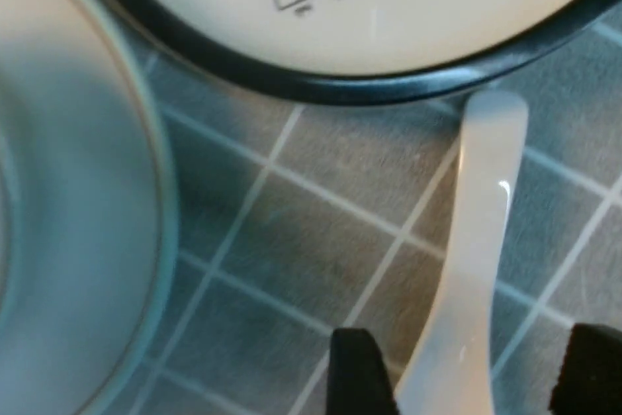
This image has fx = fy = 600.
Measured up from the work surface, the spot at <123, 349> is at 0.017m.
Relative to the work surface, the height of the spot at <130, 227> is 0.015m.
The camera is 0.191m above the work surface.
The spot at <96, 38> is 0.019m above the work surface.
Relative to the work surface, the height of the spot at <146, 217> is 0.016m.
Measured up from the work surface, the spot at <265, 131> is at 0.000m.
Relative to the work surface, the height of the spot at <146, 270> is 0.016m.
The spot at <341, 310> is 0.000m above the work surface.
